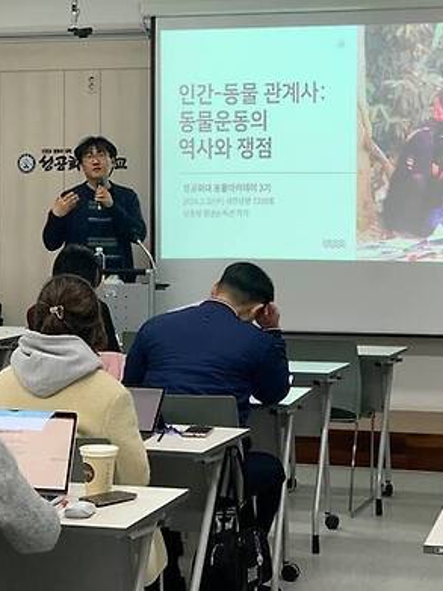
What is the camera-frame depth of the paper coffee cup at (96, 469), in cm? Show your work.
Edge pixels: (97, 443), (97, 495)
Real size across the line of sight: about 12.7 cm
Apparent size = 495 - 443 = 52 px
Focal length: about 1340 px
Distance = focal length * real size / apparent size = 1340 * 12.7 / 52 = 327.3 cm
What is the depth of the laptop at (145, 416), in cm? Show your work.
Edge pixels: (130, 387), (144, 439)
Real size across the line of sight: about 17.0 cm
Apparent size = sqrt((144 - 130)^2 + (439 - 387)^2) = 54 px
Distance = focal length * real size / apparent size = 1340 * 17.0 / 54 = 421.9 cm
